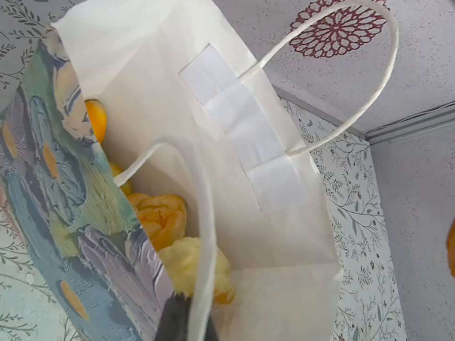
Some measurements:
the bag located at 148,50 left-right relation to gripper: left
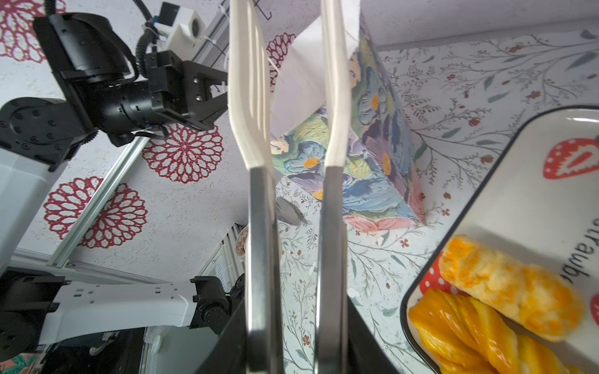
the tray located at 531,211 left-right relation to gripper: right
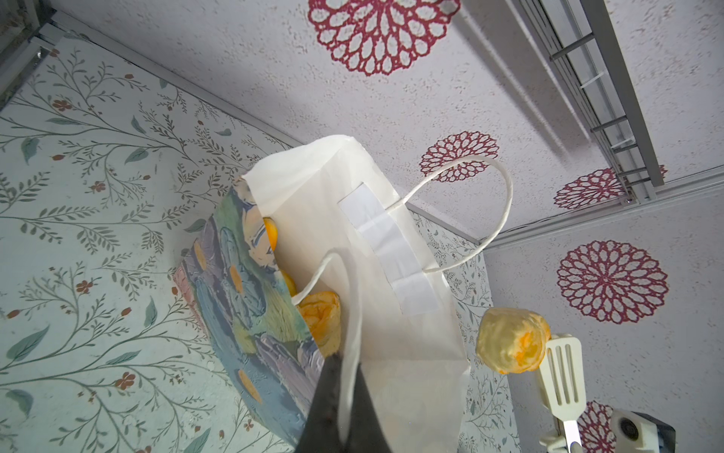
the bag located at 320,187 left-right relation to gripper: left
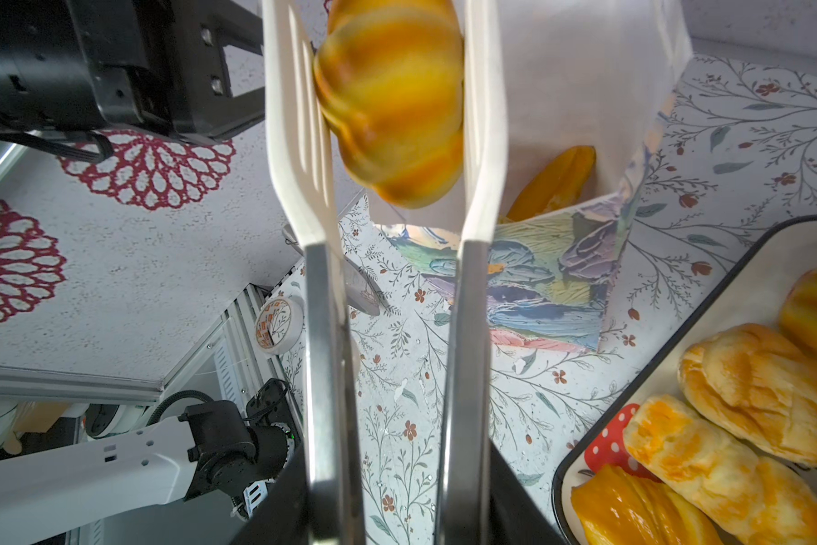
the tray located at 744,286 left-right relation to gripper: right
